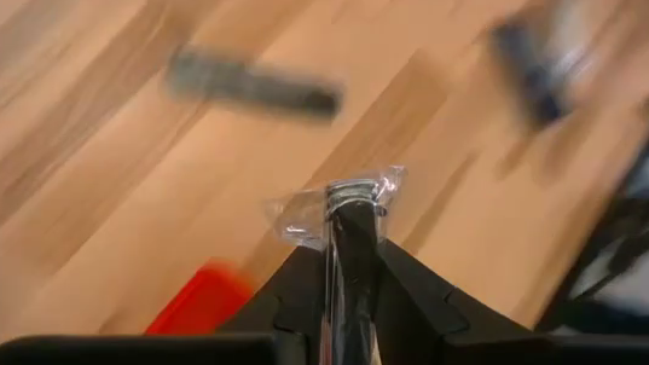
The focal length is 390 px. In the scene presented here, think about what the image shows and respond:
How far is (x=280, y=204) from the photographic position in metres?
0.289

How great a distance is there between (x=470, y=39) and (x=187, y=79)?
0.242 meters

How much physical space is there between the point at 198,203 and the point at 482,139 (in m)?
0.242

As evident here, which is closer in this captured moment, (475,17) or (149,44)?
(149,44)

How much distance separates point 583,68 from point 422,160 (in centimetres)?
19.9

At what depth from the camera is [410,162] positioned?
32.2cm

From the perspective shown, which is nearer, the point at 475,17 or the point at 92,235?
the point at 92,235

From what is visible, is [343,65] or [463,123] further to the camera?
[463,123]

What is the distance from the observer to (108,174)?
0.258 m

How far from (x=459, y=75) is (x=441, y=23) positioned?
0.047m

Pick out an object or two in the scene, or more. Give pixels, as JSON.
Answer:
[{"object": "slim silvery packet", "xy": [342, 225]}]

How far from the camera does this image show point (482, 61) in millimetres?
349

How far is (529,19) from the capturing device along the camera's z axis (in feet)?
1.204

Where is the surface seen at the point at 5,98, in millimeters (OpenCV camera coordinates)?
(-205, -54, 244)

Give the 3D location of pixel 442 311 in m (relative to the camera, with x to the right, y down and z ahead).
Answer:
(0.020, 0.021, 0.065)

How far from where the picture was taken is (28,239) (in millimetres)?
242

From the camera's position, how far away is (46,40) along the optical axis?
25.3 centimetres

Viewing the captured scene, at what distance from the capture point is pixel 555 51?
0.372 meters
